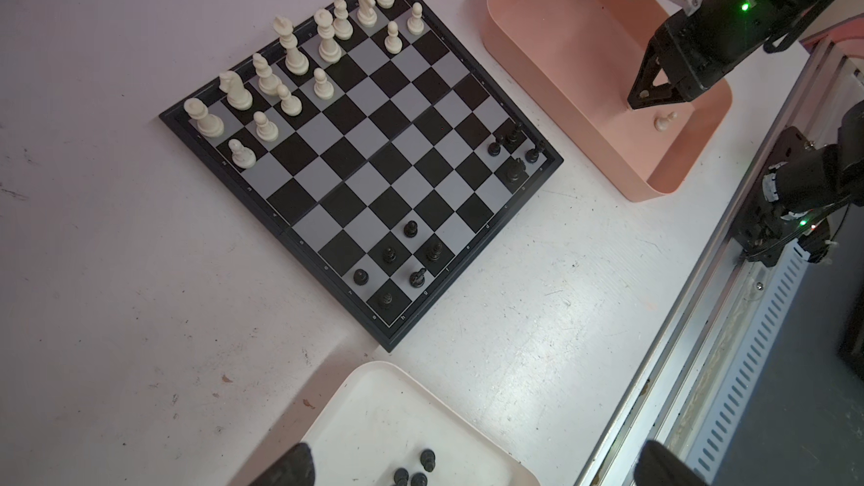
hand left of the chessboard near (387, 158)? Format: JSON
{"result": false}
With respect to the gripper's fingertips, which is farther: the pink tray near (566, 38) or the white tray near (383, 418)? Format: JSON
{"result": "pink tray"}
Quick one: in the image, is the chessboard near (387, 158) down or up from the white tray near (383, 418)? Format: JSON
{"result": "up"}
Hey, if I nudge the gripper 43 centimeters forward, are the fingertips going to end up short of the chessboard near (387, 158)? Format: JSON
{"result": false}
